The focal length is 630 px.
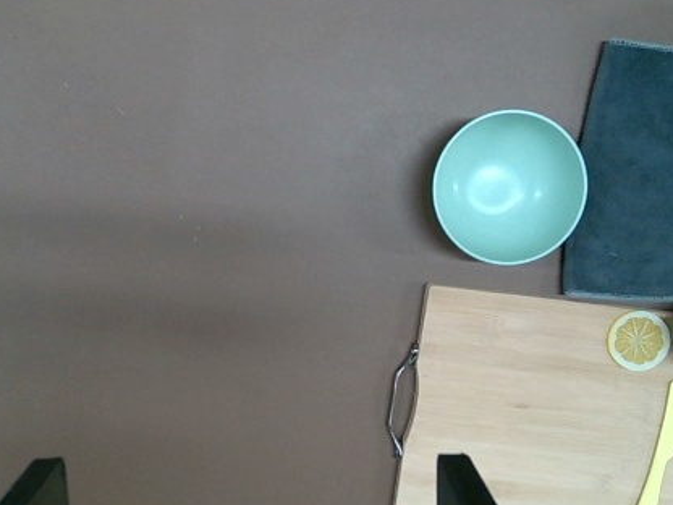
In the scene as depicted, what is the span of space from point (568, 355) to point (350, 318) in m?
0.211

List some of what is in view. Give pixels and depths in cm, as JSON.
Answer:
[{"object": "green bowl", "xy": [510, 185], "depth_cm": 58.9}, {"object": "wooden cutting board", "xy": [552, 395], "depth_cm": 61.9}]

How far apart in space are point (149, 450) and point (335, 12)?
1.508 feet

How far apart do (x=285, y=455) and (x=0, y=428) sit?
0.937 ft

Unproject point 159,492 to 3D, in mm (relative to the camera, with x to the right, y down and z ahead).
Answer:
(-178, 242, 623)

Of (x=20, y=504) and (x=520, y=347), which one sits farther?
(x=520, y=347)

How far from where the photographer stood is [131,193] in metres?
0.581

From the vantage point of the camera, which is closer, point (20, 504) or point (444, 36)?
point (20, 504)

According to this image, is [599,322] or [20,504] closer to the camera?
[20,504]

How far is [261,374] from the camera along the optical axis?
61.1 cm

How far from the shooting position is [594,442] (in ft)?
2.059

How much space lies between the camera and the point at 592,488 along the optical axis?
2.077ft

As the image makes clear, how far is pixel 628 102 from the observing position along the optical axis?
1.938ft

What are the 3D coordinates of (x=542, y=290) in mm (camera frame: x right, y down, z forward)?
(197, 36, 616)

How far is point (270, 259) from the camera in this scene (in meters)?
0.597

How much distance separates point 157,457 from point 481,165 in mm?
423

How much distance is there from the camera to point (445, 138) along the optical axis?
59.1 centimetres

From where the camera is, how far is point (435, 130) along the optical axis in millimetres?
589
